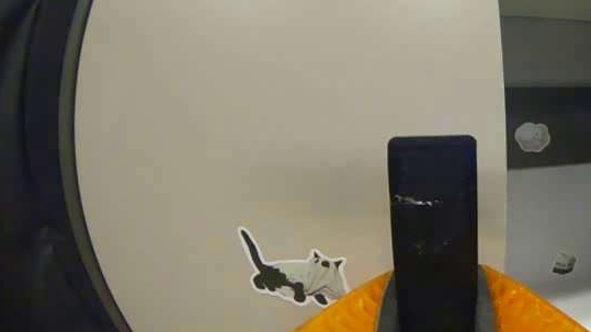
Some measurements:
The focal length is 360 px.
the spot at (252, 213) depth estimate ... 17.9 cm
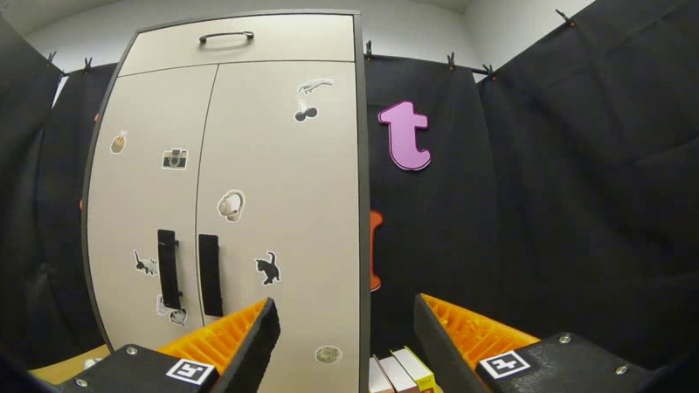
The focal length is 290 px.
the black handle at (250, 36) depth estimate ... 45.4 cm
